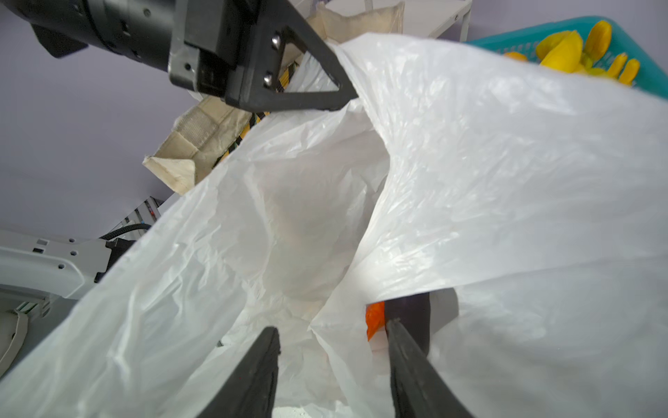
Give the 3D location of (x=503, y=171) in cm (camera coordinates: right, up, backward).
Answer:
(7.5, 1.2, -10.1)

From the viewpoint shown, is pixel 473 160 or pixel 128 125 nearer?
pixel 473 160

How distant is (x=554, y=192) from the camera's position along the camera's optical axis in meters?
0.097

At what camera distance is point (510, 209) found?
4.09 inches

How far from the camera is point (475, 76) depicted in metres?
0.101

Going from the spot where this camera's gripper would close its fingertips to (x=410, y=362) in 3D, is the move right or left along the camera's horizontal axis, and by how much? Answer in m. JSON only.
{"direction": "right", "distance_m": 0.026}

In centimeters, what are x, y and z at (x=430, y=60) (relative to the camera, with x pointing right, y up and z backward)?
(4.8, 6.3, -11.1)

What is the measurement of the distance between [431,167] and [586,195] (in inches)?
2.29

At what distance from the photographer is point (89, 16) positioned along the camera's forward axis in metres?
0.128

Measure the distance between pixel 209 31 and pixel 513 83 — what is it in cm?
14.0

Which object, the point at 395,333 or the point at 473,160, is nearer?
the point at 395,333

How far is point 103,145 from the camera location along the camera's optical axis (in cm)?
51.3

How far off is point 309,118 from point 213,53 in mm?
64

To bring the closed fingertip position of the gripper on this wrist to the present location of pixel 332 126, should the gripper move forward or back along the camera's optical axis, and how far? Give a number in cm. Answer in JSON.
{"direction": "forward", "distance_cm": 6.7}

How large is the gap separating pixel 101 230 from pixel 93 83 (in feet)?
1.118

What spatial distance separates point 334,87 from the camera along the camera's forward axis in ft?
0.536

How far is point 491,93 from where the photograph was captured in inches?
3.91

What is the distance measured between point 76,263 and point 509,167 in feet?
1.455

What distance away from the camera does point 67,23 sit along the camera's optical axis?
131mm

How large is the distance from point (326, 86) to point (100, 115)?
57.7 centimetres

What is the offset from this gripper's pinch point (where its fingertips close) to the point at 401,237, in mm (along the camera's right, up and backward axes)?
(39, 33, -29)

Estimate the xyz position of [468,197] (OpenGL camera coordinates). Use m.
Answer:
(0.065, 0.002, -0.109)

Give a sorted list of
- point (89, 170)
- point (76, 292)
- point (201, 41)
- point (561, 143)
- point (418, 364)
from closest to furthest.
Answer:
point (418, 364) < point (561, 143) < point (201, 41) < point (76, 292) < point (89, 170)

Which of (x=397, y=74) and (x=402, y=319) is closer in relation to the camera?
(x=397, y=74)

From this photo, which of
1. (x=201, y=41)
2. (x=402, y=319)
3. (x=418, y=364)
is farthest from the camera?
(x=402, y=319)

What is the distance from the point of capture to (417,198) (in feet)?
0.394

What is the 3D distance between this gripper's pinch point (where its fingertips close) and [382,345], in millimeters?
138
